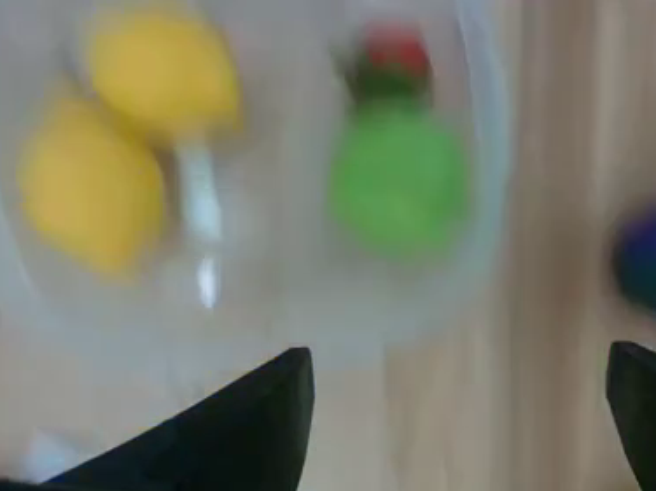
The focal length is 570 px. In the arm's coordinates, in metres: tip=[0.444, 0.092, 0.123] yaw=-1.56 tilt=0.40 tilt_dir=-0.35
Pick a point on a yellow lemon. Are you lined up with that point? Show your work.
Yellow lemon: at (91, 177)
Where the gripper would land: (387, 324)
Error right in the image ≈ -0.096 m
Error up in the image ≈ 0.050 m
Image right, in the arm's axes = (cos(yaw), sin(yaw)) = (cos(-1.56), sin(-1.56)) = (0.011, -1.000)
Image up, in the arm's axes = (-sin(yaw), cos(yaw)) = (1.000, 0.011)
Move = error right × image right + error up × image up = -0.096 × (0.011, -1.000) + 0.050 × (1.000, 0.011) = (0.049, 0.097) m
Goal = tip + move = (0.444, 0.092) + (0.049, 0.097) = (0.493, 0.189) m
Distance to move = √(0.049² + 0.097²) = 0.109 m
Lined up (within 0.02 m)? 0.109 ≥ 0.02, so no
